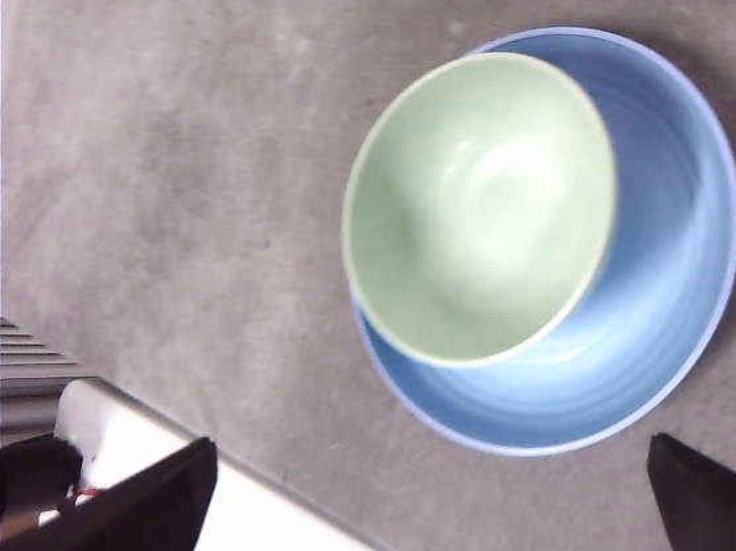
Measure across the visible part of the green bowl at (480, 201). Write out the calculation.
True span ~ 13.7 cm
Edges: (478, 54), (478, 364)
Apparent span = 364 - 54 = 310 px
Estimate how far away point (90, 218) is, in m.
0.55
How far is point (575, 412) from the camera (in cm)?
27.8
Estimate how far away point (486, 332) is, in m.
0.28
